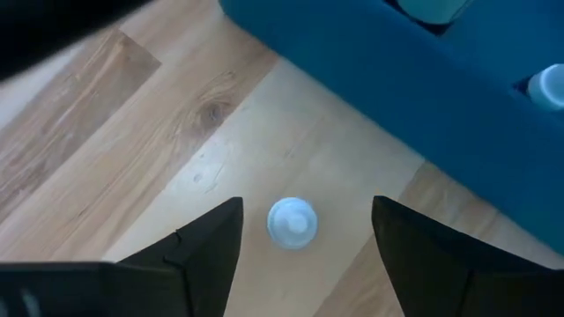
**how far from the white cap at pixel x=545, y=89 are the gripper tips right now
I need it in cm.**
10.5 centimeters

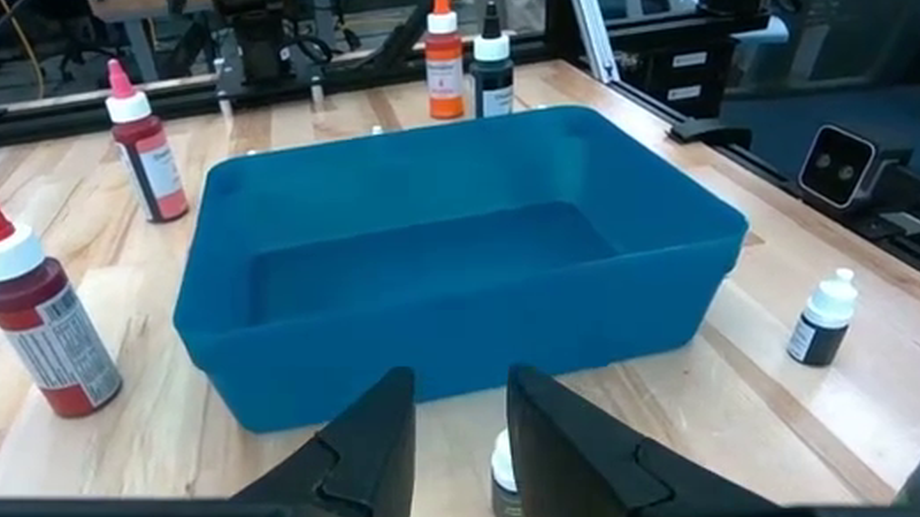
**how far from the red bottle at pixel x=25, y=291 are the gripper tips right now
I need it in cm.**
22.8 centimeters

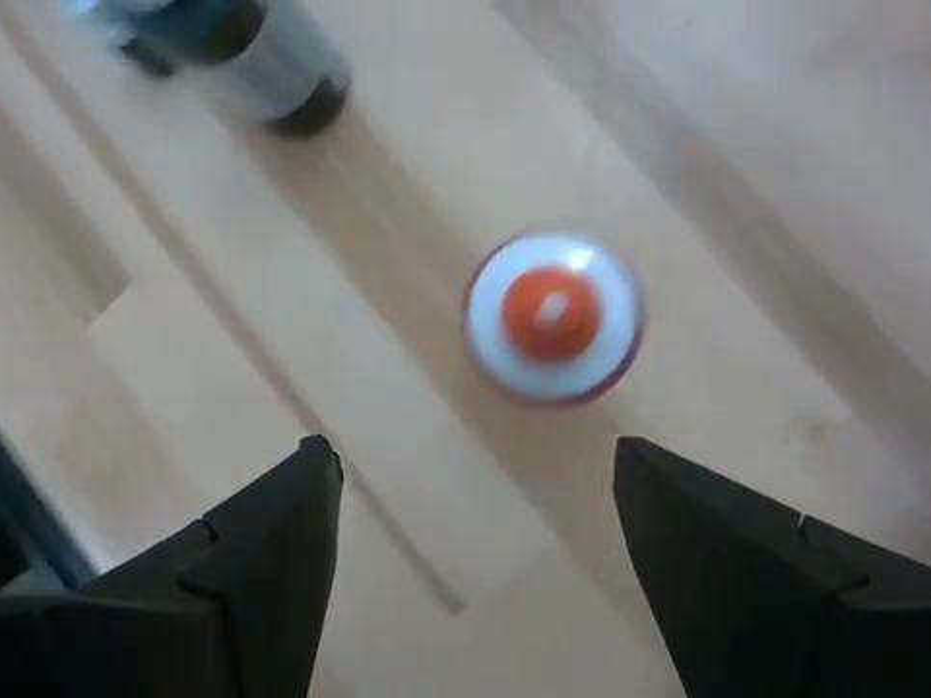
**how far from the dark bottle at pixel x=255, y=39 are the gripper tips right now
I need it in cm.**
11.2 centimeters

